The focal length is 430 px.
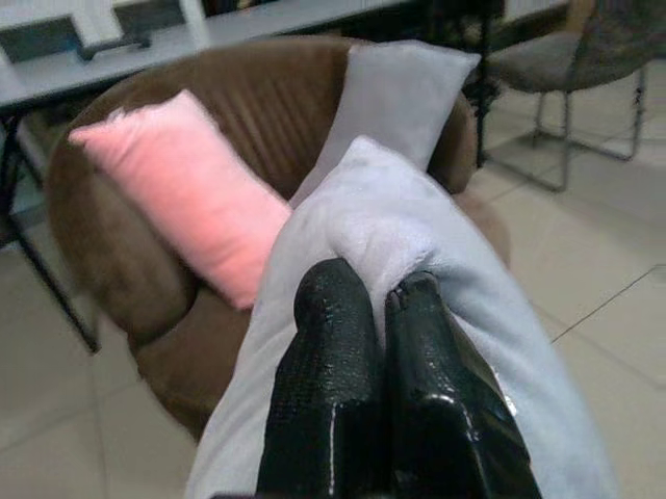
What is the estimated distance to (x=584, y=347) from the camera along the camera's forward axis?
1006 millimetres

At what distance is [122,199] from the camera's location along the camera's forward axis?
0.693m

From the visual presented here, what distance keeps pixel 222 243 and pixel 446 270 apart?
65.5 cm

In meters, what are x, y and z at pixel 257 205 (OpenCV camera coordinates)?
(-0.147, -0.081, 0.796)

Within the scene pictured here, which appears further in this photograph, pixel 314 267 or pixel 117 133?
pixel 117 133

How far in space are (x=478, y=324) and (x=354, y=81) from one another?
0.846 m

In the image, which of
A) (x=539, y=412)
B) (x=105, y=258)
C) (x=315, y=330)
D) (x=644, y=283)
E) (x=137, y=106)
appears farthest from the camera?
(x=644, y=283)

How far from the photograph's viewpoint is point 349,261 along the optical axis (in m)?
0.085

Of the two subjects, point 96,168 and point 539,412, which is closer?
point 539,412

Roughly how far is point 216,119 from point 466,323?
913 millimetres

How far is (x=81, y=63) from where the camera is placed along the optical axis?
3.826 feet

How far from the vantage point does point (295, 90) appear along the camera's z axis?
3.158 ft

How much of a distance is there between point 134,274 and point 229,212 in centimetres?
18.2

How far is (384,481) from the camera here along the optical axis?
6.3 centimetres

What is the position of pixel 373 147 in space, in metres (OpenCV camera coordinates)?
(0.018, -0.049, 0.206)

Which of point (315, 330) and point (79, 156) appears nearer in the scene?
point (315, 330)

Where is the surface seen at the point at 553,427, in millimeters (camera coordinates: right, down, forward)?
(50, 41, 98)

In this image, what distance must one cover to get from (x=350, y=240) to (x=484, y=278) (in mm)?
39

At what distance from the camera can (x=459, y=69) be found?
804 mm

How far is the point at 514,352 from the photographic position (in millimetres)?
105

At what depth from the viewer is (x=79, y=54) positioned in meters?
1.168

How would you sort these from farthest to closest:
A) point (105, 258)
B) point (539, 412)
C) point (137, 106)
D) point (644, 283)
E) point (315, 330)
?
point (644, 283), point (137, 106), point (105, 258), point (539, 412), point (315, 330)

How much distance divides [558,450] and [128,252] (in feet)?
2.321
